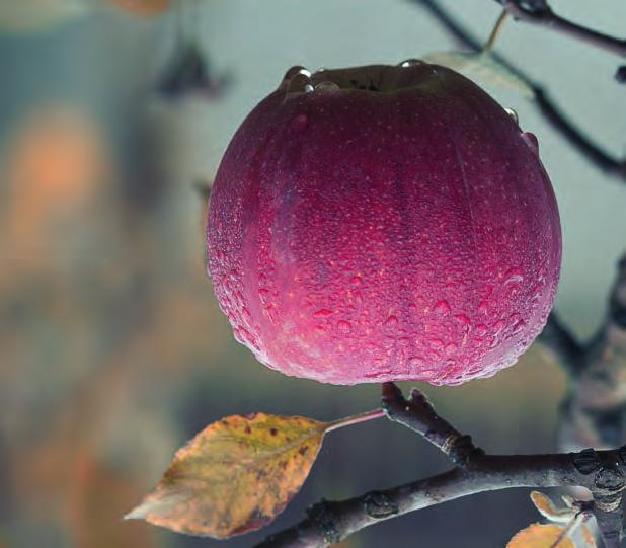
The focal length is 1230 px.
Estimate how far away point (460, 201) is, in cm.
25.3
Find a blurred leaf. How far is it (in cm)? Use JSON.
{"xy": [235, 476], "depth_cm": 29.5}
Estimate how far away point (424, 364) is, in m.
0.265
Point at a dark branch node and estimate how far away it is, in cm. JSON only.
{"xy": [324, 521], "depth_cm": 27.9}
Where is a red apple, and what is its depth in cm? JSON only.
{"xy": [383, 228], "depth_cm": 25.2}
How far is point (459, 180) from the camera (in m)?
0.253
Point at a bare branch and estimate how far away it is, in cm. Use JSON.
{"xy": [426, 423], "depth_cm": 28.5}
